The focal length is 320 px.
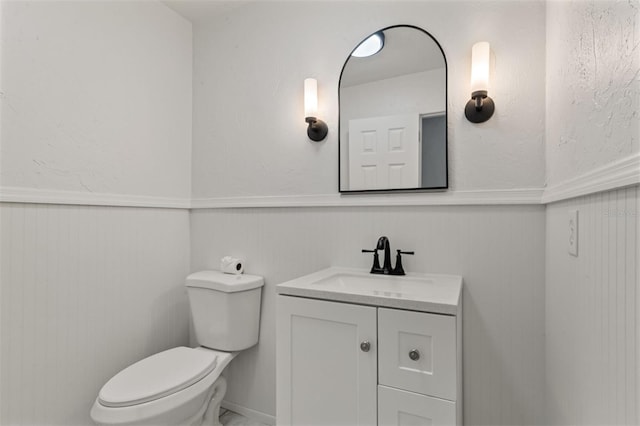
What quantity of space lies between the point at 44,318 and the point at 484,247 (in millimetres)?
1767

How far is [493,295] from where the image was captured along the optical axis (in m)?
1.27

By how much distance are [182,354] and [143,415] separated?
371 millimetres

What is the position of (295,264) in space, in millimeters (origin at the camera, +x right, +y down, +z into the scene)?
(-124, 260, 1639)

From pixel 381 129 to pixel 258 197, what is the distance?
0.73 meters

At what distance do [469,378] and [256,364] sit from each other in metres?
1.04

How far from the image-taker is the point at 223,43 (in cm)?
186

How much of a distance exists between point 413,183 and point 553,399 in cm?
90

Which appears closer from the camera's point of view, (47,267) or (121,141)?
(47,267)

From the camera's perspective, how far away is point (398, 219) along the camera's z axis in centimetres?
142

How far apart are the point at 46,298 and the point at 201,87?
132 cm

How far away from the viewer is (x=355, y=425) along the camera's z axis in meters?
1.02

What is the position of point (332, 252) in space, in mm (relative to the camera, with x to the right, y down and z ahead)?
(60, 189, 1553)

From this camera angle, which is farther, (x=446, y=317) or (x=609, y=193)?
(x=446, y=317)

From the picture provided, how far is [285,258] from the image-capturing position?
5.45ft

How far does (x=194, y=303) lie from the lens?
1.66 meters

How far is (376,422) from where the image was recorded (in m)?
0.99

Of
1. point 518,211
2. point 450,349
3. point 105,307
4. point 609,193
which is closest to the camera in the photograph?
point 609,193

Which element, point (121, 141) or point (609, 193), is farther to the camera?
point (121, 141)

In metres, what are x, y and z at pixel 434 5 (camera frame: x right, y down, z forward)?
(0.48, -0.88, 1.37)

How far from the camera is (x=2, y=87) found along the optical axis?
1176 mm

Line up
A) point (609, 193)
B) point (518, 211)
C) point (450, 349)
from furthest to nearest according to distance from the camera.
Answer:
point (518, 211)
point (450, 349)
point (609, 193)

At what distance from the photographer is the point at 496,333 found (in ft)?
4.16
